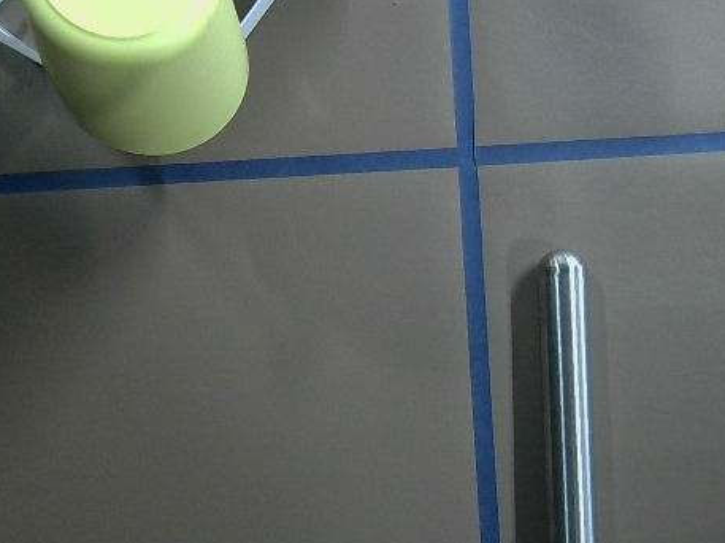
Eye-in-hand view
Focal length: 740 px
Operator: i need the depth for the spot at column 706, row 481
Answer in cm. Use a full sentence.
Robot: The camera sees the spot at column 706, row 481 at a depth of 36.0 centimeters.
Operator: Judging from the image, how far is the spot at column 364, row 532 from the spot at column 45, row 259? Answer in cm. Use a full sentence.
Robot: The distance from the spot at column 364, row 532 to the spot at column 45, row 259 is 20.9 centimeters.
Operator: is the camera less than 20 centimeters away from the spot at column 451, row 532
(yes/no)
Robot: No
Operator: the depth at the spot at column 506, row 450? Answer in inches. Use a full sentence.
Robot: The camera is separated from the spot at column 506, row 450 by 14.4 inches.
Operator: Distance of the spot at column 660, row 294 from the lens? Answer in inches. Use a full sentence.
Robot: The distance from the camera to the spot at column 660, row 294 is 14.2 inches.
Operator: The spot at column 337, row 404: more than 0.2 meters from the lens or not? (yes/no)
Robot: Yes
